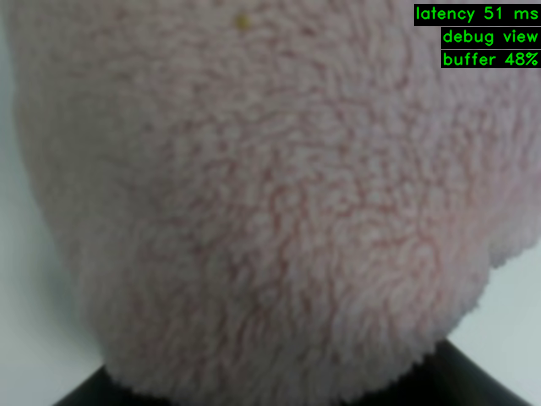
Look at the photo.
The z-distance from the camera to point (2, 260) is 17.7 cm.
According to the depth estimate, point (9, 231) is 17.5 cm from the camera.
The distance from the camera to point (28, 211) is 17.5 cm.
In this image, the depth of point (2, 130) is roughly 16.9 cm.
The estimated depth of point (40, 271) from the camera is 18.0 cm.
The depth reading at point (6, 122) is 16.9 cm.
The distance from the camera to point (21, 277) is 17.9 cm.
